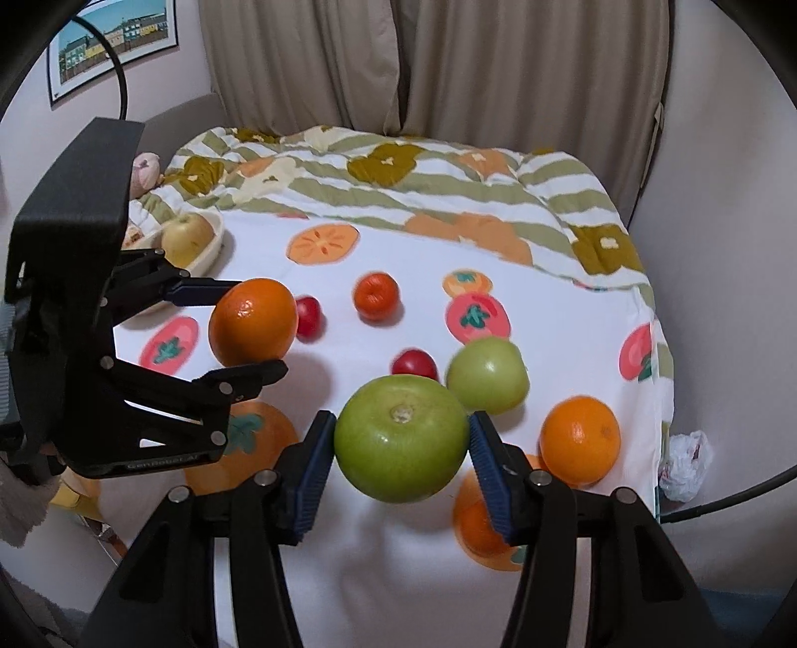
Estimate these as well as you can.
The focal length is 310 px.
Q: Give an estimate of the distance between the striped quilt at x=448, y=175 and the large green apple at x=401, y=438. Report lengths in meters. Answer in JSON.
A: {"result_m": 0.799}
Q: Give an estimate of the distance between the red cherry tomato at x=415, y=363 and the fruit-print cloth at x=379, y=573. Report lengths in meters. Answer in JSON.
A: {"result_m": 0.139}
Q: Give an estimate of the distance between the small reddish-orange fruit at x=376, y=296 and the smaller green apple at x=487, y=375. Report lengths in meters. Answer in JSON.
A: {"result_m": 0.110}
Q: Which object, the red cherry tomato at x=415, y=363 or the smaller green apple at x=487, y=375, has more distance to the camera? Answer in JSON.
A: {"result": "red cherry tomato"}
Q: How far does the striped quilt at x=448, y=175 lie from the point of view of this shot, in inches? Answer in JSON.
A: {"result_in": 28.6}
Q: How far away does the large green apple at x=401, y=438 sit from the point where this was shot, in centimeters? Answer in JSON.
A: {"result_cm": 9.7}
